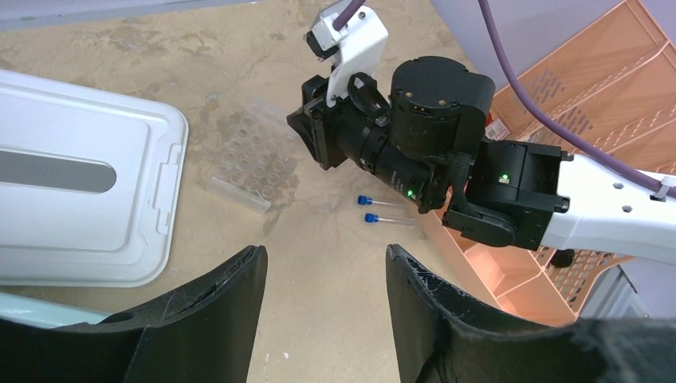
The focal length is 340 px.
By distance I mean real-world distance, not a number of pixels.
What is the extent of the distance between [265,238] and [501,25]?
0.627 m

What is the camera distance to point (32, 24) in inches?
15.41

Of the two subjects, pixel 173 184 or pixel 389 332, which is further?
pixel 389 332

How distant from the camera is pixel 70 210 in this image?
0.333 m

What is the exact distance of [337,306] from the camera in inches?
16.99

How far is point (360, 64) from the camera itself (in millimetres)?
283

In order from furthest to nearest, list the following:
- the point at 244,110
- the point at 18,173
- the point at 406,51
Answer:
the point at 406,51
the point at 244,110
the point at 18,173

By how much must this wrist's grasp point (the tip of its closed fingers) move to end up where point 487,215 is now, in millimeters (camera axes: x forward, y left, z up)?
(109, -116, 10)

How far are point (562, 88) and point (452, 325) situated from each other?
2.144 feet

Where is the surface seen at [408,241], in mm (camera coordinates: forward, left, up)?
(509, -97, -69)

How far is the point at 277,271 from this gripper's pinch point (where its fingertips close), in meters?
0.284

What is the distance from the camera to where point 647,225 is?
0.739ft

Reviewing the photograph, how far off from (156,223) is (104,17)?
0.284 meters

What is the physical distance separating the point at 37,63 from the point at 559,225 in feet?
1.781

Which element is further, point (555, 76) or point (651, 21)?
point (555, 76)

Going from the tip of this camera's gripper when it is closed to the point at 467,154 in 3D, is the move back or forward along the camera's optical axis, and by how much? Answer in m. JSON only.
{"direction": "forward", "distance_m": 0.101}

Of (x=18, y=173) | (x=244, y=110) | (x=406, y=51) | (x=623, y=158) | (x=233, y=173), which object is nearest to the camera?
(x=18, y=173)

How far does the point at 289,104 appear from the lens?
50.1 cm

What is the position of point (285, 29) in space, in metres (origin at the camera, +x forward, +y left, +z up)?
(0.546, 0.092, 0.264)

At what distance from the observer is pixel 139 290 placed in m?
0.347

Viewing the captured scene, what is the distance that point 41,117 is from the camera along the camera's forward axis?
0.349 metres

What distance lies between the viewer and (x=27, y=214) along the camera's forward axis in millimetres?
318

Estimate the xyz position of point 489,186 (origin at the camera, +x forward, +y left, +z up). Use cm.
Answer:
(26.0, -11.1, 0.6)

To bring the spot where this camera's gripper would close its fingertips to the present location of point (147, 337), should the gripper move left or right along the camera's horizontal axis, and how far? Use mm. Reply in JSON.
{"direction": "left", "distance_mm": 25}

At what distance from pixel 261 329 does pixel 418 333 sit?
34.0 cm

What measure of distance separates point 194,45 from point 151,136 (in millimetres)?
158

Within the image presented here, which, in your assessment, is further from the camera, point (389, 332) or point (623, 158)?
point (623, 158)
